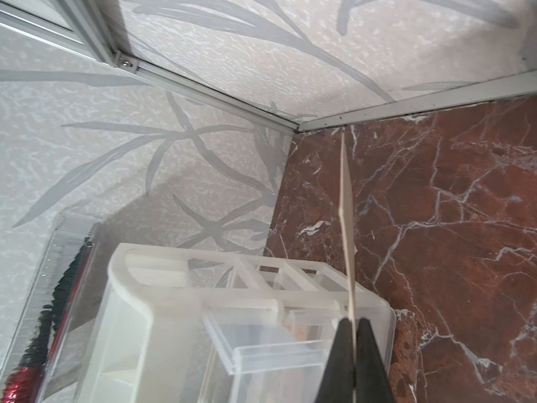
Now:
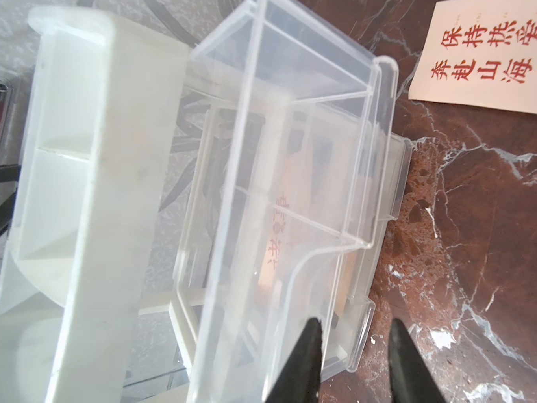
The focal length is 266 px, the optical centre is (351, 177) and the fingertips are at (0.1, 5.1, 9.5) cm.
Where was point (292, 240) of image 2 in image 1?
out of view
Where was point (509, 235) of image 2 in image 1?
out of view
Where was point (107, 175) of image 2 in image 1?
out of view
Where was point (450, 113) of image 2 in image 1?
[425, 293]
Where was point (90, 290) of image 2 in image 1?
out of view
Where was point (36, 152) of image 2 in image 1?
[98, 377]
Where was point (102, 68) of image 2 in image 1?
[144, 344]
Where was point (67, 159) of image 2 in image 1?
[117, 382]
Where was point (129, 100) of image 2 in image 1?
[156, 363]
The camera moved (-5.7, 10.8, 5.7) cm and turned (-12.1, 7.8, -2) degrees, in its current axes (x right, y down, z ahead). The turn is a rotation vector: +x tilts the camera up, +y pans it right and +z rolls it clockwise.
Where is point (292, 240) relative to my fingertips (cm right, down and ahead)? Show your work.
In image 1: out of view, so can't triangulate
Depth by eye ~ 12.9 cm
Right of the camera ~ -2.9 cm
Down from the camera ~ 2.8 cm
From the fingertips = (right, down, depth) - fingertips = (-2.9, 2.8, 12.9) - (0.1, 5.1, 9.5) = (-3.0, -2.3, 3.4) cm
Would closing now pinch that exact spot? no
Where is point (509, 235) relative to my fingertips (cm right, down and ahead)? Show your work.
In image 1: out of view, so can't triangulate
Depth by eye ~ 19.9 cm
Right of the camera ~ 11.8 cm
Down from the camera ~ 4.1 cm
From the fingertips = (right, down, depth) - fingertips = (11.8, 4.1, 19.9) - (0.1, 5.1, 9.5) = (11.7, -1.0, 10.4) cm
Would closing now pinch that exact spot? no
